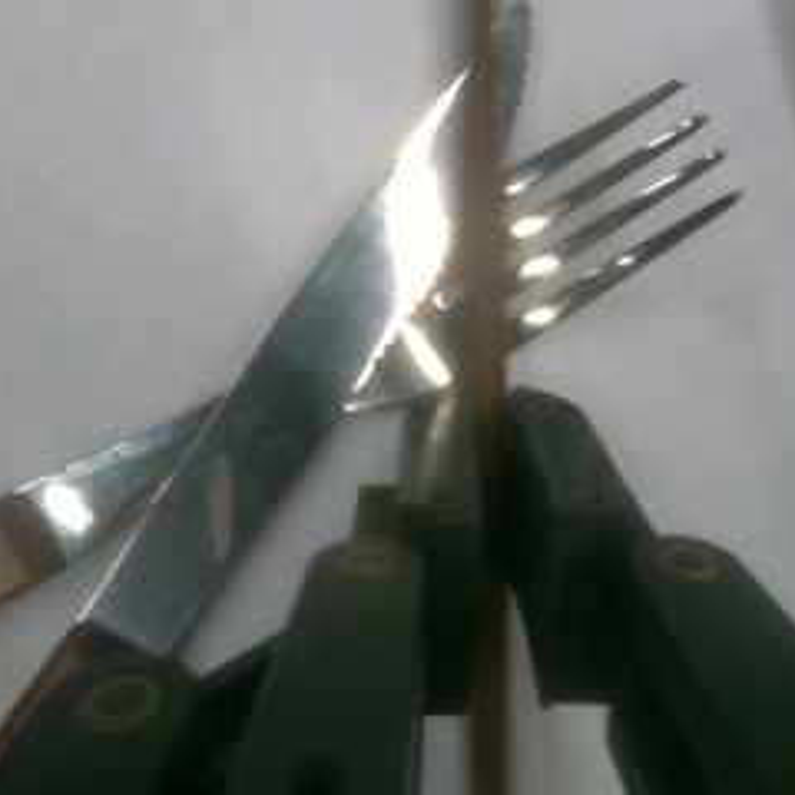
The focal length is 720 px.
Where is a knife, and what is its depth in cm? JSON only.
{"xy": [372, 276], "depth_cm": 10.3}
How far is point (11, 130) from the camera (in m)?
0.103
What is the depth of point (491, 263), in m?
0.107
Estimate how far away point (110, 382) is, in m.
0.105
